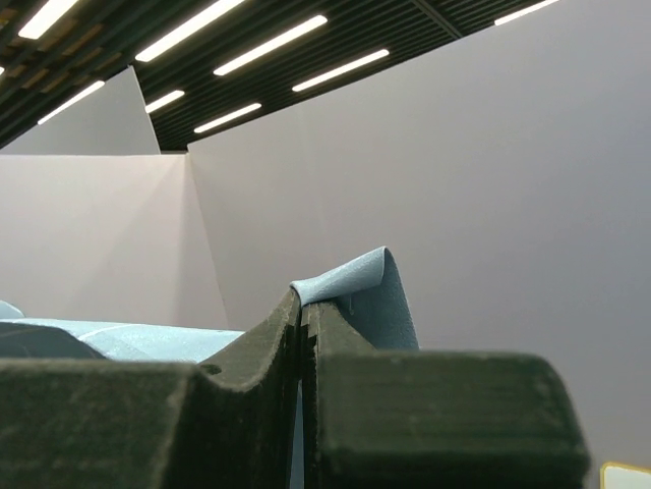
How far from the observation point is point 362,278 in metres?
0.142

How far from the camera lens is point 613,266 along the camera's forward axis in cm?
67.8

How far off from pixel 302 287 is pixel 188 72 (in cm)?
272.2

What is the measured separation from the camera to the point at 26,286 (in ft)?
2.579

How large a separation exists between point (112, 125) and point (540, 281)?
1.115 meters

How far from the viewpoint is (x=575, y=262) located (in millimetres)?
708

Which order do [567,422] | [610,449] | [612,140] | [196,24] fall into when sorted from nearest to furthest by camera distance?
[567,422] < [612,140] < [610,449] < [196,24]

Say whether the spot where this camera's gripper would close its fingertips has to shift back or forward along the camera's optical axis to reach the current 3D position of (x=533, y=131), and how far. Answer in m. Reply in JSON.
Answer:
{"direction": "forward", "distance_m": 0.560}

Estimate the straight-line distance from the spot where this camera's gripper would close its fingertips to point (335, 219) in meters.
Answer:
0.812

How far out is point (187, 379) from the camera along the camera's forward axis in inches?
1.28

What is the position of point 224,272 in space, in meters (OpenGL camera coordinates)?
(-0.299, -0.071, -1.173)

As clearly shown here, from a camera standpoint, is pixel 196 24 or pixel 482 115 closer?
pixel 482 115

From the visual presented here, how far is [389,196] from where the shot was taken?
2.870 ft

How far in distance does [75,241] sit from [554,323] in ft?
3.276

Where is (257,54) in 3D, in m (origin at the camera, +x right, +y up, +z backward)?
(-0.393, 1.111, -2.284)

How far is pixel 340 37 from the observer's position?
220.5 centimetres

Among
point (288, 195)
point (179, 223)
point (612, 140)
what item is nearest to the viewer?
point (612, 140)

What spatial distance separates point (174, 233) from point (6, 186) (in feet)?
1.255

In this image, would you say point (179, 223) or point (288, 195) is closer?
point (288, 195)

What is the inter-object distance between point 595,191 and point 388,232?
393mm

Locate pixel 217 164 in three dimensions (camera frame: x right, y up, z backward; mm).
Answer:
(-301, 230, -1101)

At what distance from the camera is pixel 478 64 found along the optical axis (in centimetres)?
73.6

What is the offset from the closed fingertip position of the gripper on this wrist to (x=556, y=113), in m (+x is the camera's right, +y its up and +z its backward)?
(0.407, 0.250, -0.536)

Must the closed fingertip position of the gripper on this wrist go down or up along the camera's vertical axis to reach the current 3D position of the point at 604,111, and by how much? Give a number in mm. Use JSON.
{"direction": "up", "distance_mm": 241}

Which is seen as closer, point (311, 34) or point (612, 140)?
point (612, 140)

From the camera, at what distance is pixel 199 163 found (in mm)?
1131

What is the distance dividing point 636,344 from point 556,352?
123 mm
